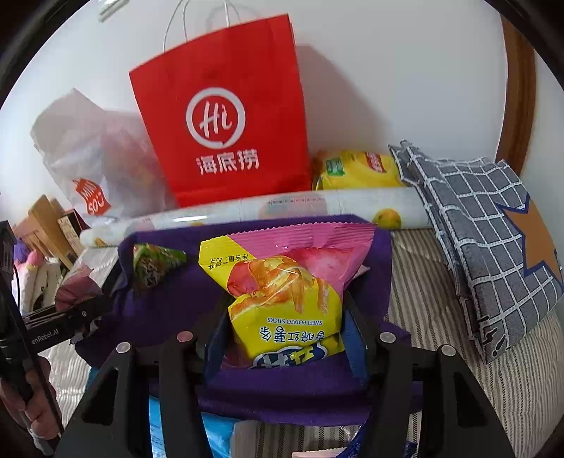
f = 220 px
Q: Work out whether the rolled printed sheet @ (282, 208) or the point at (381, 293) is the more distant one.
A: rolled printed sheet @ (282, 208)
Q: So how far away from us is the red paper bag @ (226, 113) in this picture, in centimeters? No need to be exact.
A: 23
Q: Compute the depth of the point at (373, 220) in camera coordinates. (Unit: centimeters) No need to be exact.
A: 25
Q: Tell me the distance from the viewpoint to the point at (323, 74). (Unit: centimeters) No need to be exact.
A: 27
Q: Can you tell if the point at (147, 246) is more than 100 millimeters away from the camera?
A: yep
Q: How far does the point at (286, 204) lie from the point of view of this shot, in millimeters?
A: 263
